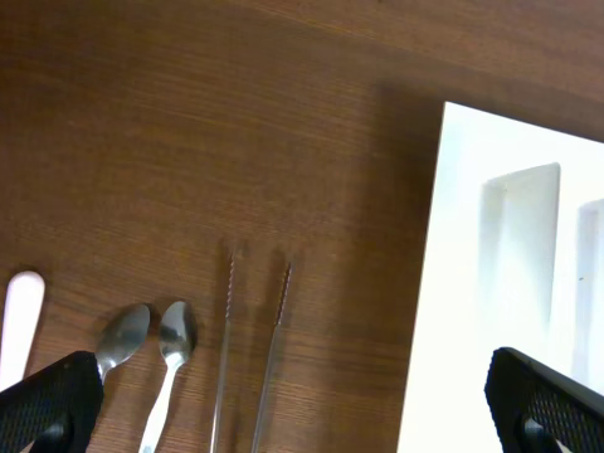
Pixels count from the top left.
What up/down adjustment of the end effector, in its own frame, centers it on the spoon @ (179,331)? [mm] 113 millimeters down
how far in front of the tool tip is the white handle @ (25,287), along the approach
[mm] Approximately 154 millimeters
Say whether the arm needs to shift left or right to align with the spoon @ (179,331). Left
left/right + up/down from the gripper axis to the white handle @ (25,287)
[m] 0.181 meters left, 0.083 meters down
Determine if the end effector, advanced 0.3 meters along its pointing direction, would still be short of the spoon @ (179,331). No
